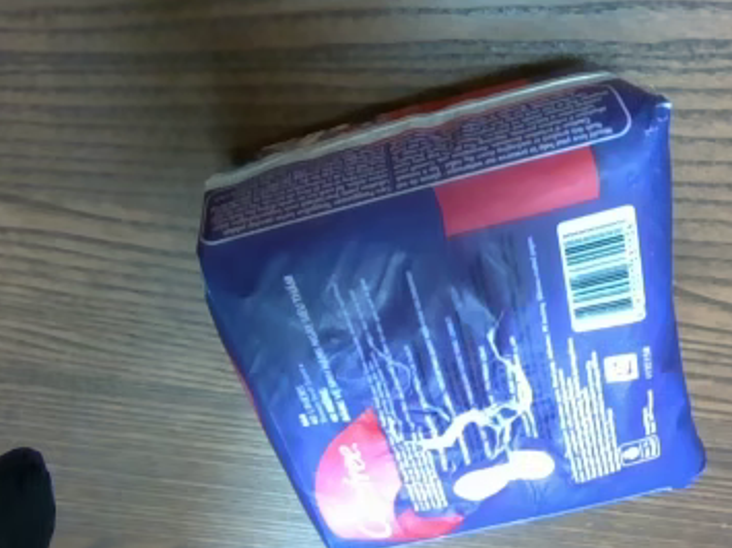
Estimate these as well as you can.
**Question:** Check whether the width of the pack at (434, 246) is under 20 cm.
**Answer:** Yes.

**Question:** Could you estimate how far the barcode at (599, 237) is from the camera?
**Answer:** 16.0 cm.

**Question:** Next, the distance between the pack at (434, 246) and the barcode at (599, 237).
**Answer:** 3.9 cm.

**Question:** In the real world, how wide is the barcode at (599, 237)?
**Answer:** 1.9 cm.

